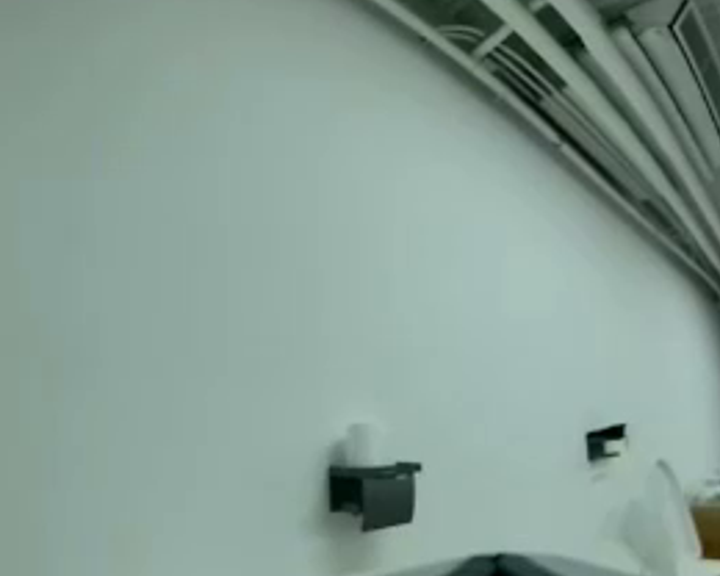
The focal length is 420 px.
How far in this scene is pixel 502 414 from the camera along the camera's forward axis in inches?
54.12

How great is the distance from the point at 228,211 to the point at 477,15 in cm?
155.0

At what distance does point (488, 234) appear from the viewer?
1616 mm

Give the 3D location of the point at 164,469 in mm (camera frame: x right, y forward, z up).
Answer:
(-409, 797, -349)

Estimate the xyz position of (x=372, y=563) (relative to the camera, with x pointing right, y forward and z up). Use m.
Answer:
(0.001, 0.943, -0.701)

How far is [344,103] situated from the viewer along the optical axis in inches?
53.80

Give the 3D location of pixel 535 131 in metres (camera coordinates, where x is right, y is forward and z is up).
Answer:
(0.916, 2.115, 0.887)

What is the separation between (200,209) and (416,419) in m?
0.797

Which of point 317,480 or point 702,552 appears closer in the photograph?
point 317,480

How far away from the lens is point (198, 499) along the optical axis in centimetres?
80.7

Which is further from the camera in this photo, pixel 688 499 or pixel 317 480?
pixel 688 499

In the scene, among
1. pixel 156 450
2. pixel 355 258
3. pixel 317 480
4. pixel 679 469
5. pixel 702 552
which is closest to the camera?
pixel 156 450

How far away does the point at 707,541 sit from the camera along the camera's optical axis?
1.622m

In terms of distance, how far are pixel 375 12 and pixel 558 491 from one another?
2090 millimetres

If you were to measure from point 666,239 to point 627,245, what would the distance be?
2.138ft

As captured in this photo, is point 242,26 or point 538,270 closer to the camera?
point 242,26

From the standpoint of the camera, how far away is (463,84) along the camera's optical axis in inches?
71.67

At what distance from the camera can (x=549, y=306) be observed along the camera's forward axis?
173.1 cm

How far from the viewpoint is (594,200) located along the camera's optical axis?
233.9 centimetres

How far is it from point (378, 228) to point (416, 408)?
0.556 m

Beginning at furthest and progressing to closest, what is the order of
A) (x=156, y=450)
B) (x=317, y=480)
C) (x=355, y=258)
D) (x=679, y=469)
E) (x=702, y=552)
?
(x=679, y=469) > (x=702, y=552) > (x=355, y=258) > (x=317, y=480) > (x=156, y=450)

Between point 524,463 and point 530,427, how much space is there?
0.479 ft

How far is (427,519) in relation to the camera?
1.083m
